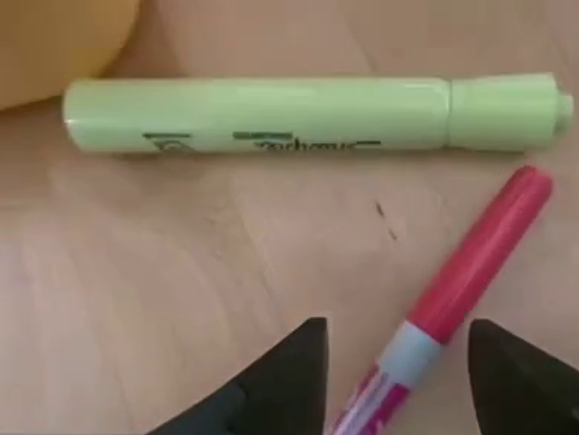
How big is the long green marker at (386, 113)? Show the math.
Actual span ≈ 12.2 cm
Endpoints: (64, 118), (572, 111)
Apparent span = √((572 - 64)² + (118 - 111)²) = 508 px
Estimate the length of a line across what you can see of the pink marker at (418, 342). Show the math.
Actual span ≈ 1.1 cm
Endpoints: (399, 329), (437, 356)
Apparent span = √((437 - 399)² + (356 - 329)²) = 47 px
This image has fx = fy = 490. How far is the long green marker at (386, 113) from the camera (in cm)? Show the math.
Distance = focal length × actual span / apparent span = 490 × 12.2 / 508 = 11.8 cm
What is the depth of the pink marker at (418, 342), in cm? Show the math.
Distance = focal length × actual span / apparent span = 490 × 1.1 / 47 = 11.5 cm
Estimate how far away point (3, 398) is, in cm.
12.9
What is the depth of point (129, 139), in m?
0.12
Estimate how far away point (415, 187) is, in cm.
12.6
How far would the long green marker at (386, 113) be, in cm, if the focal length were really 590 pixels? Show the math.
Distance = focal length × actual span / apparent span = 590 × 12.2 / 508 = 14.2 cm
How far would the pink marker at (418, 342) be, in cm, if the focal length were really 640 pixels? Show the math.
Distance = focal length × actual span / apparent span = 640 × 1.1 / 47 = 15.0 cm
